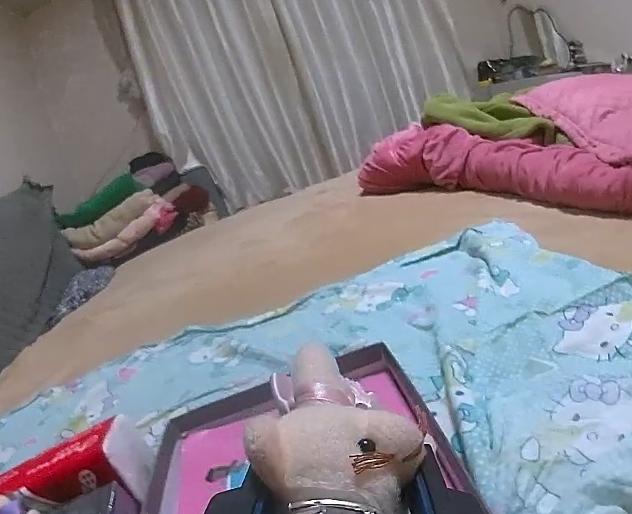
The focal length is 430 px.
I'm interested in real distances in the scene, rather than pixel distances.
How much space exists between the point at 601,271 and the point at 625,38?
8.012 ft

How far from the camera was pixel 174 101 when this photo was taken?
2731 mm

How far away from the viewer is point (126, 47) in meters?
2.625

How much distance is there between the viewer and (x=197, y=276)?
1.062m

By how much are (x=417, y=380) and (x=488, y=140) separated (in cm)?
78.9

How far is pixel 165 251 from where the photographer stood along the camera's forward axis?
1.704 meters

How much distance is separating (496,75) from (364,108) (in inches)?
42.05

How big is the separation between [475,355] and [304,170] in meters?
2.735

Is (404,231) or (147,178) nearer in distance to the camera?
(404,231)

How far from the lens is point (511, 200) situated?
801mm

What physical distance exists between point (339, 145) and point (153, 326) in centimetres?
243.9

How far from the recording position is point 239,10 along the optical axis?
8.750ft

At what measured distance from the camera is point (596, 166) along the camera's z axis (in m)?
0.605

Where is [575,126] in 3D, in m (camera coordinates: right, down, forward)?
(0.556, -0.318, 0.802)

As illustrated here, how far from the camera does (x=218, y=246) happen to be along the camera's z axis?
1343 mm

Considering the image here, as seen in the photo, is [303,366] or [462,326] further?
[462,326]

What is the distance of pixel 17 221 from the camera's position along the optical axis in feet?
4.970

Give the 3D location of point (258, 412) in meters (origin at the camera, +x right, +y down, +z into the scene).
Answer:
(-0.057, 0.147, 0.393)

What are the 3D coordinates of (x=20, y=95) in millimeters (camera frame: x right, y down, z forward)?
(-1964, -1192, 2260)

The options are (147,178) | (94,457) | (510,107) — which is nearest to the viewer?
(94,457)

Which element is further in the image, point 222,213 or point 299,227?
point 222,213

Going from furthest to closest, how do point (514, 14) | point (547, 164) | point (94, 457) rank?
point (514, 14) > point (547, 164) > point (94, 457)

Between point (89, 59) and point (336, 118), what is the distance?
1873 mm
